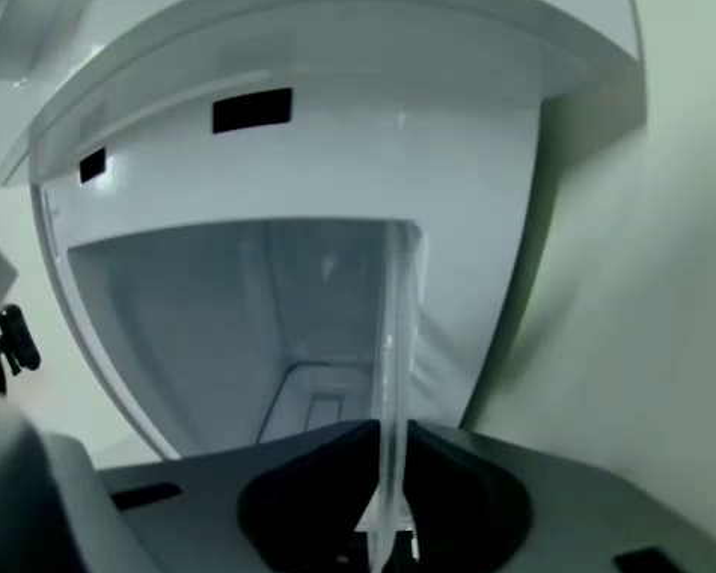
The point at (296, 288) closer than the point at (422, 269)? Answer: No.
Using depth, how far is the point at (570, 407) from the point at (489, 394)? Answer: 51 millimetres
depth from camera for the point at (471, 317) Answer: 71 millimetres, roughly.
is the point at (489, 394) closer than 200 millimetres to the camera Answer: Yes.
